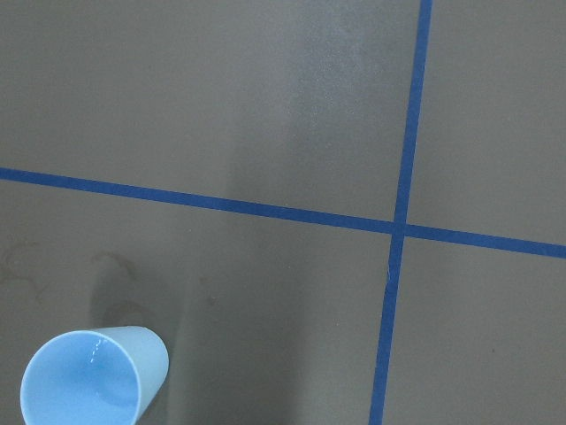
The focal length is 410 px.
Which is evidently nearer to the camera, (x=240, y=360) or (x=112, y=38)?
(x=240, y=360)

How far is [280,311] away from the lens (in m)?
0.329

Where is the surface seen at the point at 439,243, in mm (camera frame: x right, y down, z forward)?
(126, 26, 328)

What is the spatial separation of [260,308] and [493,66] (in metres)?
0.278

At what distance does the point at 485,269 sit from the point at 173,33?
1.080 feet

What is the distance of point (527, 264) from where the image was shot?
0.323 meters

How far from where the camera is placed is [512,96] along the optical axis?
337mm

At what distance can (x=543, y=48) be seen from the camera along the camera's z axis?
339 mm

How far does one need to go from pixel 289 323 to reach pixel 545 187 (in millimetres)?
233

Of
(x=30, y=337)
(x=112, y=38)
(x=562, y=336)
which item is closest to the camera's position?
(x=562, y=336)

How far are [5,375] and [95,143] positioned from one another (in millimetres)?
207

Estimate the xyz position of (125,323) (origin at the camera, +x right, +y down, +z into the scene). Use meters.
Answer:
(-0.130, 0.093, 0.336)

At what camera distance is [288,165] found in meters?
0.341

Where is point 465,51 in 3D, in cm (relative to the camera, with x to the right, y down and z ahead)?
(15.3, -13.4, 34.3)

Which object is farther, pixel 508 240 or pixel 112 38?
pixel 112 38

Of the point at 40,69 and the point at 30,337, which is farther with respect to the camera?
the point at 40,69

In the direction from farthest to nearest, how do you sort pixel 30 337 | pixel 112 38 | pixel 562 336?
pixel 112 38 → pixel 30 337 → pixel 562 336

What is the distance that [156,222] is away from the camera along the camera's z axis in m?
0.342

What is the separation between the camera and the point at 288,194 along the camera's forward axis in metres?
0.338

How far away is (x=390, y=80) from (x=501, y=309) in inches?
8.11

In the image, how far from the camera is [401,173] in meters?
0.335

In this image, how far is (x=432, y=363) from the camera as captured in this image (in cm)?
31.9

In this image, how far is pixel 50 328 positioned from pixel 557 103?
45.9cm
